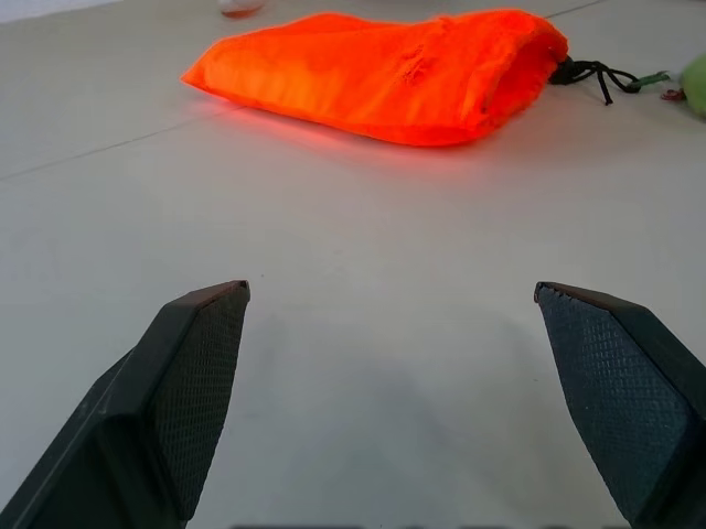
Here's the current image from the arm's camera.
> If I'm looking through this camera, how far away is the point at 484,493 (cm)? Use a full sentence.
Measured from the camera, the point at 484,493 is 10.1 cm away.
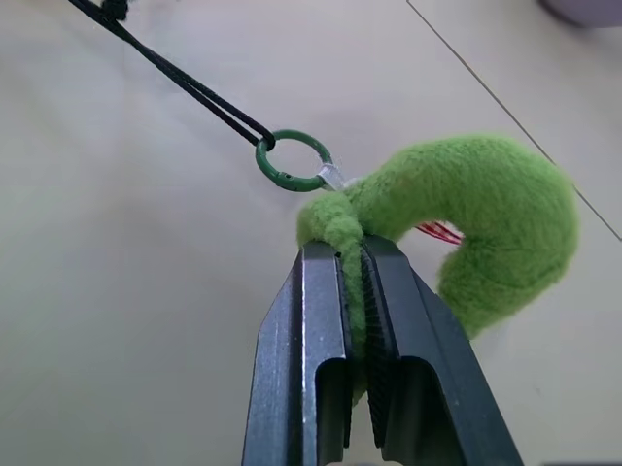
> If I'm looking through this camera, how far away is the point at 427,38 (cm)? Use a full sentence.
Measured from the camera, the point at 427,38 is 24.8 cm away.
